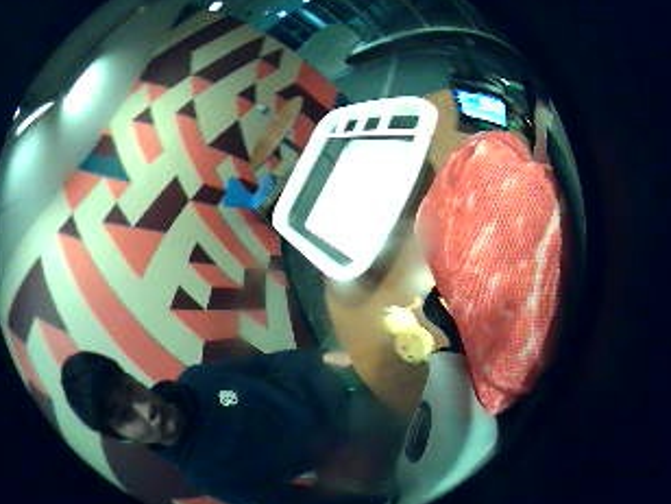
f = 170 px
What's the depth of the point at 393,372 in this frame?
11.2 inches
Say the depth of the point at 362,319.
13.9 inches
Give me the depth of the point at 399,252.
13.4 inches
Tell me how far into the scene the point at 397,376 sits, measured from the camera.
10.9 inches
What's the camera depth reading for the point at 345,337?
14.5 inches
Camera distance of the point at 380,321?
13.0 inches
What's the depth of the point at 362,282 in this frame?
14.8 inches
